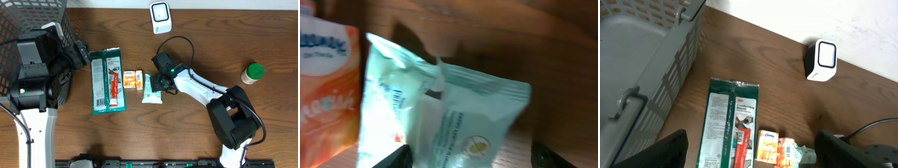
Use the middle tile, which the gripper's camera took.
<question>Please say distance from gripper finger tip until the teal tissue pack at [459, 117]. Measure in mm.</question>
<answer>30 mm</answer>
